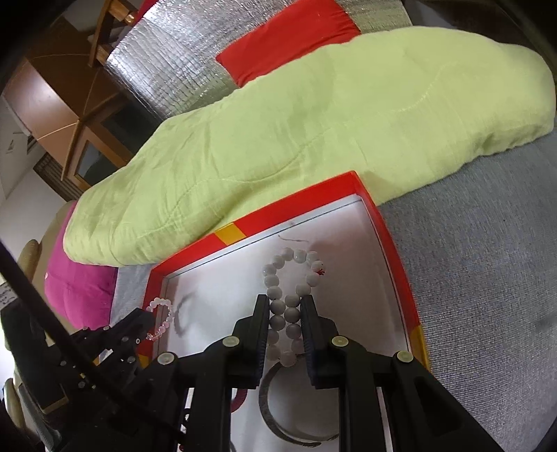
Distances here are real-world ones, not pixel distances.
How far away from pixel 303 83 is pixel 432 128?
13.2cm

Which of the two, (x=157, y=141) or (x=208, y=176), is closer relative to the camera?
(x=208, y=176)

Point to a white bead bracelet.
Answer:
[290, 278]

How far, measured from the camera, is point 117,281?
37.2cm

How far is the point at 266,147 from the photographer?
175mm

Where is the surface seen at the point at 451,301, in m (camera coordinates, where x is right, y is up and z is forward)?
(0.100, -0.034, 0.094)

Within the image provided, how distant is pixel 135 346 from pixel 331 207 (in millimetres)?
207

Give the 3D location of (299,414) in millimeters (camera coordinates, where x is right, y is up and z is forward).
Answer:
(11, -104, 100)

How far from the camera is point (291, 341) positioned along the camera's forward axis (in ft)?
0.393

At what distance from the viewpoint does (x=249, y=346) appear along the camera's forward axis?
7.8cm

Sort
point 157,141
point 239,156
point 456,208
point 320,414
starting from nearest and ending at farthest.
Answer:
1. point 320,414
2. point 456,208
3. point 239,156
4. point 157,141

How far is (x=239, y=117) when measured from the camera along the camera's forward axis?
0.605 ft

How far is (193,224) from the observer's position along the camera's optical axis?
211mm

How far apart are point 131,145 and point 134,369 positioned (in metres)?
0.849

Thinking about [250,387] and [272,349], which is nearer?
[250,387]

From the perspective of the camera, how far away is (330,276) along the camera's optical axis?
14.3 cm

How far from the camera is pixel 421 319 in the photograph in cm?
10.0

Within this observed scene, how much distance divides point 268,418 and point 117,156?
88.0 cm
